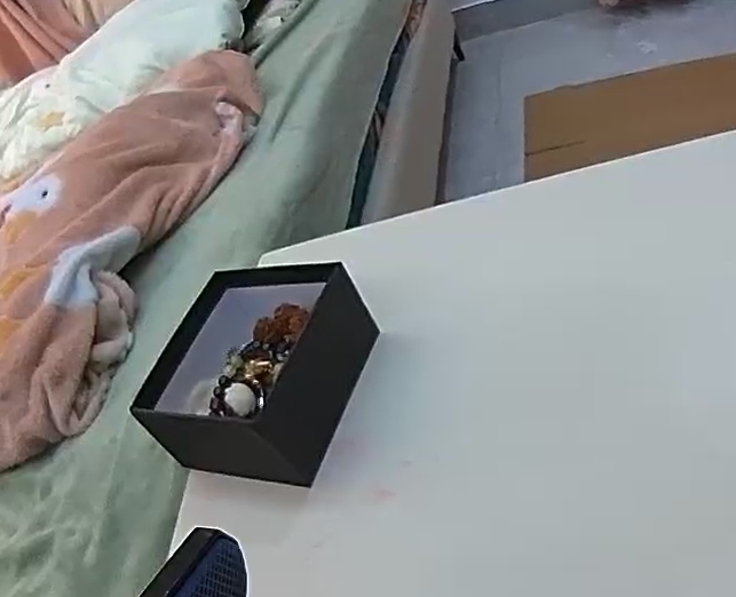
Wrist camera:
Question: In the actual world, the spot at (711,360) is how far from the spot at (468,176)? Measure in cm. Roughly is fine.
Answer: About 107cm apart.

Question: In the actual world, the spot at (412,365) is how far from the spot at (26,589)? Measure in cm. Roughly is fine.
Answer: About 31cm apart.

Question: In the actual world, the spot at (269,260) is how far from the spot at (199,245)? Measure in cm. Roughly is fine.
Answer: About 12cm apart.

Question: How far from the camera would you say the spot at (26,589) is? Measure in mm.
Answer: Around 417mm.

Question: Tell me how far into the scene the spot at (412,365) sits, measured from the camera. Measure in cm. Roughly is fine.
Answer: It's 41cm away.

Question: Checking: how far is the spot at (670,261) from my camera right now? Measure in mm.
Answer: Somewhere near 373mm.

